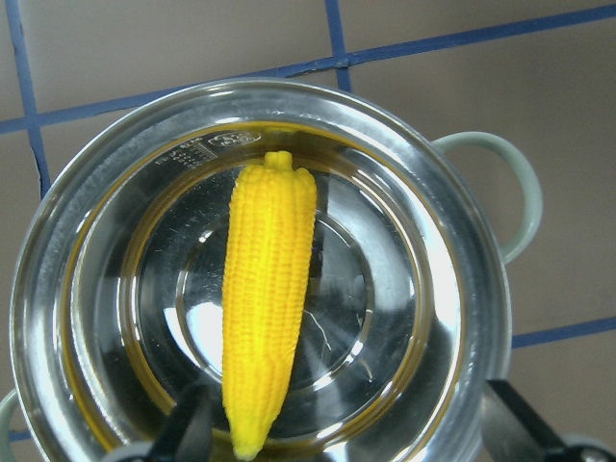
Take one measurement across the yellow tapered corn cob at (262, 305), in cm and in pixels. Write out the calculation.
Real size ≈ 4.6 cm
Edges: (223, 301), (302, 309)
Size in the image = √((302 - 223)² + (309 - 301)²) = 79 px
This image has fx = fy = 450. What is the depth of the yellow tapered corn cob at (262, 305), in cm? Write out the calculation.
Depth = focal length · real size / size in the image = 450 · 4.6 / 79 = 26.2 cm
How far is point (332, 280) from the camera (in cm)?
30.9
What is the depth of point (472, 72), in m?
0.343
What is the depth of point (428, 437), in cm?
23.4
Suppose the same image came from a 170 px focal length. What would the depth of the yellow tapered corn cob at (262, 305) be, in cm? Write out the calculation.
Depth = focal length · real size / size in the image = 170 · 4.6 / 79 = 9.9 cm
